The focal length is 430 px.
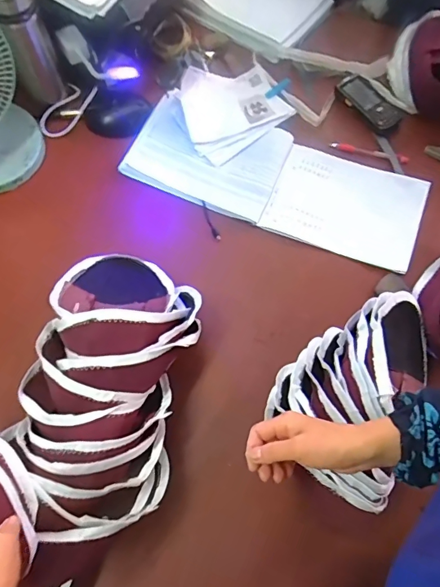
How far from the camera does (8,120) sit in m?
0.902

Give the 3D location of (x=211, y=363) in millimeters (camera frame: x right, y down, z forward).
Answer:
(-14, 129, 762)

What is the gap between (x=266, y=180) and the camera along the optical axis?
34.74 inches

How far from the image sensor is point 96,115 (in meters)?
0.939

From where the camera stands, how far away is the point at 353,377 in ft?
1.911

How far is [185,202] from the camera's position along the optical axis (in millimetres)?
876

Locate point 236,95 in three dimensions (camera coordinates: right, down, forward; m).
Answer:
(0.039, -0.413, 0.979)

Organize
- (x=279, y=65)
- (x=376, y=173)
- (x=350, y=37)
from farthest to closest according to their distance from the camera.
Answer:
(x=350, y=37) → (x=279, y=65) → (x=376, y=173)

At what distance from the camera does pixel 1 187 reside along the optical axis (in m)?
0.871

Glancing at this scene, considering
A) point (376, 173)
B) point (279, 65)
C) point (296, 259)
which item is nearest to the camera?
point (296, 259)

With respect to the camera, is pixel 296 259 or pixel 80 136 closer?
pixel 296 259

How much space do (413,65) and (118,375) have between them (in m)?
0.869

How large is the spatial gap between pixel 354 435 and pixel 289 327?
1.179ft

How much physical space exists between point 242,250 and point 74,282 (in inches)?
11.98

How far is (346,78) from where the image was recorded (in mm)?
997

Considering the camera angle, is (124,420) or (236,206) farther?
(236,206)

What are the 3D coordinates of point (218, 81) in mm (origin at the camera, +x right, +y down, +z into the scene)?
(1, -435, 971)

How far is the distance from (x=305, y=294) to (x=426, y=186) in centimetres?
34.0

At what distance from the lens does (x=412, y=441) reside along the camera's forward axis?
42.3 centimetres

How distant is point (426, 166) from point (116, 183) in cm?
63.4

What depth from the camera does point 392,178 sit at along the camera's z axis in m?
0.896

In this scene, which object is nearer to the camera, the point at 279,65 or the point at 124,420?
the point at 124,420

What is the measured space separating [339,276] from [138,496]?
50.8 centimetres
